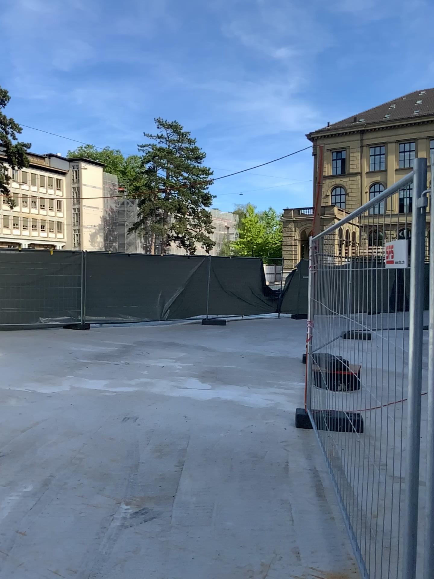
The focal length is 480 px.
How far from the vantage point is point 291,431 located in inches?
189

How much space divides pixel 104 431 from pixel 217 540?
205cm

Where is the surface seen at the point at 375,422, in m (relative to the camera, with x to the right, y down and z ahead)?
(1.07, 0.94, 3.21)

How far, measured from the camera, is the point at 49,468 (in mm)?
3824

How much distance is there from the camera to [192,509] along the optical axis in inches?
127

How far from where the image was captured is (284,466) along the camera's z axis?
13.0 ft

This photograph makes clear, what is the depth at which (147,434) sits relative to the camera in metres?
4.61

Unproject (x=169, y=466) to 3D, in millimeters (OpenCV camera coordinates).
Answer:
(-380, 1492, 3920)

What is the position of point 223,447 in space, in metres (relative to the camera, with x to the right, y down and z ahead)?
(0.07, 1.50, 4.36)

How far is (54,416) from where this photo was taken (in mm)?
4965

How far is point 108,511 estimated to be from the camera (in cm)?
318

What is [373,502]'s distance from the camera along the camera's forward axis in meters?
3.24

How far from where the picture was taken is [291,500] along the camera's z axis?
133 inches

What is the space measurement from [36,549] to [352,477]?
89.9 inches
